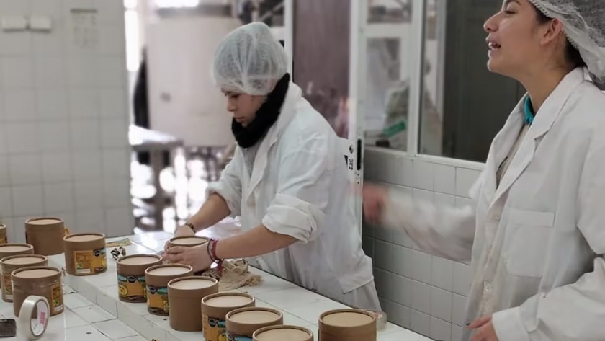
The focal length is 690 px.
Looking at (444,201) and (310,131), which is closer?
(310,131)

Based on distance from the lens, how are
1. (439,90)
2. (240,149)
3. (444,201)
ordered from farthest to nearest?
(439,90)
(444,201)
(240,149)

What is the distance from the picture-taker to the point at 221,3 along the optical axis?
6.31 metres

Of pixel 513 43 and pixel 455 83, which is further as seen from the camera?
pixel 455 83

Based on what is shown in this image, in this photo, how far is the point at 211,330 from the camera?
1457 millimetres

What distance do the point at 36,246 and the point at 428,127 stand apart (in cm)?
198

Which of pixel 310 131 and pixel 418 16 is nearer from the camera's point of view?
pixel 310 131

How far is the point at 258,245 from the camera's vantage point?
193 centimetres

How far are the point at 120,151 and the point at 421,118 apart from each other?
1489 millimetres

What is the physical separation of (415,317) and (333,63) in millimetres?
1388

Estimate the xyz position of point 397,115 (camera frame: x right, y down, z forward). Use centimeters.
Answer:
(48, -28, 347)

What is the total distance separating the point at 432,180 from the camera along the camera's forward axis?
10.3 feet

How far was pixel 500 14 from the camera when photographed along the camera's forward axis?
62.9 inches

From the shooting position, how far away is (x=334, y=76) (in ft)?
12.0

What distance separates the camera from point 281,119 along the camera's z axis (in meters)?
2.12

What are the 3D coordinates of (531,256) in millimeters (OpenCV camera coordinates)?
(515, 193, 1545)

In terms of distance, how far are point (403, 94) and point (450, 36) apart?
0.44m

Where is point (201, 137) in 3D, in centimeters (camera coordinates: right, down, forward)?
(-91, -30, 616)

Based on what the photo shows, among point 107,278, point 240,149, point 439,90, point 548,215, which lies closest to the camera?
point 548,215

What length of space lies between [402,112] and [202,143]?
9.96 ft

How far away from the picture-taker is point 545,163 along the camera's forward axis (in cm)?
152

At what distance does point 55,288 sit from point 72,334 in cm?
15

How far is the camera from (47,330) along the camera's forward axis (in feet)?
5.33
